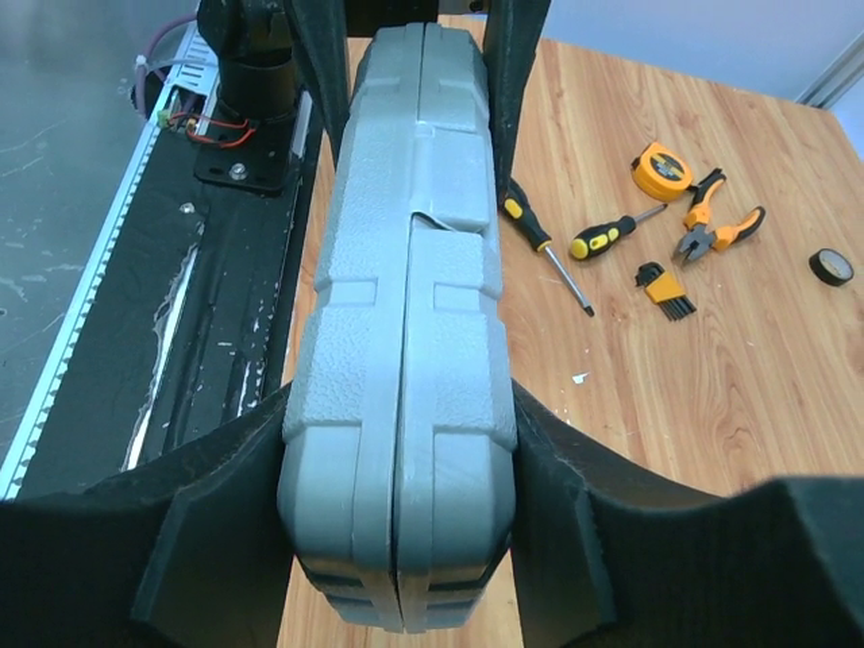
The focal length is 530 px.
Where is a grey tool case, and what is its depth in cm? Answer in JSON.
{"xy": [397, 498], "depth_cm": 9.2}
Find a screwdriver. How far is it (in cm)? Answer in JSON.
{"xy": [517, 208], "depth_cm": 46.8}
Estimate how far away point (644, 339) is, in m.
0.45
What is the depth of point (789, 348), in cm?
49.1
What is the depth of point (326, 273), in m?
0.12
